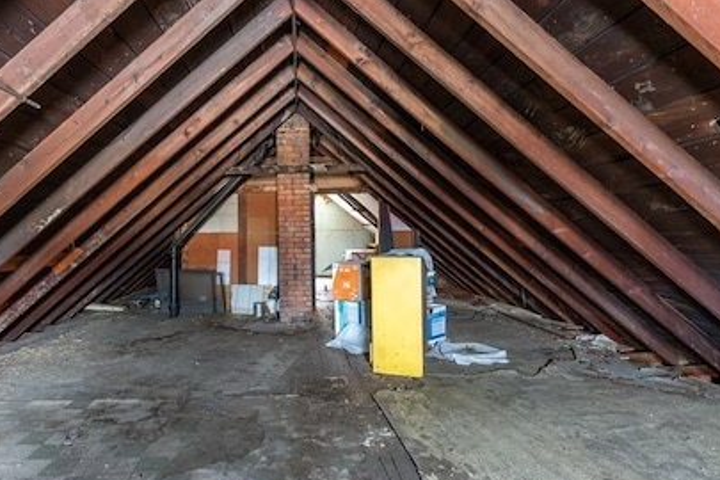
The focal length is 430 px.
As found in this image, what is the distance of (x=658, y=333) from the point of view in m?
3.80

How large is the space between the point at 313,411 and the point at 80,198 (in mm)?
2162

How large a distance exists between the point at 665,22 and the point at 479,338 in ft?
12.4

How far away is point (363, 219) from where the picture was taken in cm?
945

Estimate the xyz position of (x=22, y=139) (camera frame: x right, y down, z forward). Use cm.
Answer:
(-178, -53, 200)

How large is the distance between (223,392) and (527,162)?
2.54 meters

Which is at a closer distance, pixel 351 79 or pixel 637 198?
pixel 637 198

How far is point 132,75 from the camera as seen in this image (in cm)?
202

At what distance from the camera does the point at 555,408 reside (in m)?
2.96

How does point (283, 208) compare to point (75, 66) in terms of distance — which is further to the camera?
point (283, 208)

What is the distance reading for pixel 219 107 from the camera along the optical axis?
3088 millimetres

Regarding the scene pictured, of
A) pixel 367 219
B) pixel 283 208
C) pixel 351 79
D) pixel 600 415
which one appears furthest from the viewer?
pixel 367 219

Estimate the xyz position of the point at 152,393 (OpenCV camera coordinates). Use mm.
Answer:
(-1507, 1100, 2903)

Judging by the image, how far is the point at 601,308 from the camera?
3788mm

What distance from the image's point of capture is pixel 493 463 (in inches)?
87.1

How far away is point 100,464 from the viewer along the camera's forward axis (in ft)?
6.43

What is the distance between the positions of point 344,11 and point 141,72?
4.18ft

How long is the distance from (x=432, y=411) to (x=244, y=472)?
1.28m

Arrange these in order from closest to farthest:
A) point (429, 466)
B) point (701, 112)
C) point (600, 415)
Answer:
point (701, 112), point (429, 466), point (600, 415)

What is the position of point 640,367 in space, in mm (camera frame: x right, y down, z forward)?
(2218, 1022, 3843)

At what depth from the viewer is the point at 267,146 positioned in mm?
6110

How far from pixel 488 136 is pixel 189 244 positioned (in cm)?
520

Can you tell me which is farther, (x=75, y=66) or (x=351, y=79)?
(x=351, y=79)
